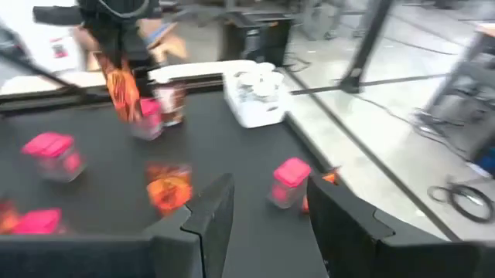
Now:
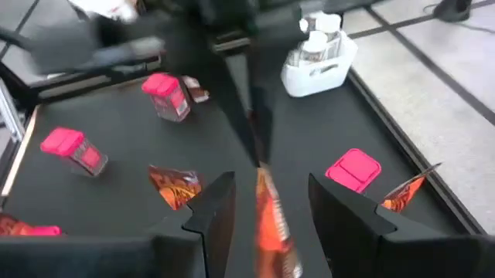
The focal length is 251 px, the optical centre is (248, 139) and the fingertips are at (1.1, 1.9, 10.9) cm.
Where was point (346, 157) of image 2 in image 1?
[288, 163]
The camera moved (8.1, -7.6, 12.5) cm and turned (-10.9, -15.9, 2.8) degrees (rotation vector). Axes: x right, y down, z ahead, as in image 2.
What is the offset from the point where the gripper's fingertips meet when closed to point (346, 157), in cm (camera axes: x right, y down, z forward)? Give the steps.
Same point in image 1: (288, 163)
Lens distortion: small
Corrected for the turn = (288, 163) rotated by (10.9, 15.9, -2.8) degrees = (365, 111)
Parallax in y = 111 - 157 = -46 px
Pixels from centre = 111 - 139 = -28 px
Depth = (focal length * move down - pixels from centre * move ahead) / parallax = (251 * (-7.6) - (-28) * 12.5) / (-46) = (-1907.6 - (-350)) / (-46) = -1557.6 / (-46) = 33.9 cm
Right of the camera = (x - centre x) * depth / focal length = (346 - 248) * 33.9 / 251 = 13.2 cm
Down from the camera = (y - centre y) * depth / focal length = (157 - 139) * 33.9 / 251 = 2.4 cm
From the fingertips = (right, down, depth) - fingertips = (13.2, 2.4, 33.9) - (1.1, 1.9, 10.9) = (12.1, 0.5, 23.0) cm
Between the fingers? no
